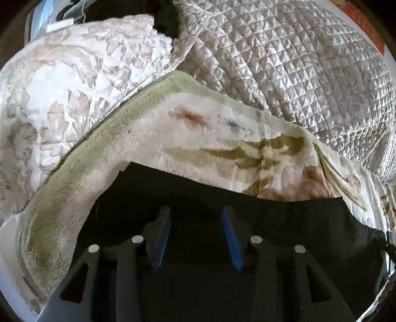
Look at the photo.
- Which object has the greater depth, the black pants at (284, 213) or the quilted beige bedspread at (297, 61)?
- The quilted beige bedspread.
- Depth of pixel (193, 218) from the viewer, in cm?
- Approximately 12.7 cm.
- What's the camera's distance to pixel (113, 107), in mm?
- Approximately 190 mm.
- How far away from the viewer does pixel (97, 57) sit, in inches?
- Approximately 5.1 in.
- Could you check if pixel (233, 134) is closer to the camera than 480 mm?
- Yep.
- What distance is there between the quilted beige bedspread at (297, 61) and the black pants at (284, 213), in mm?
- Approximately 402 mm.
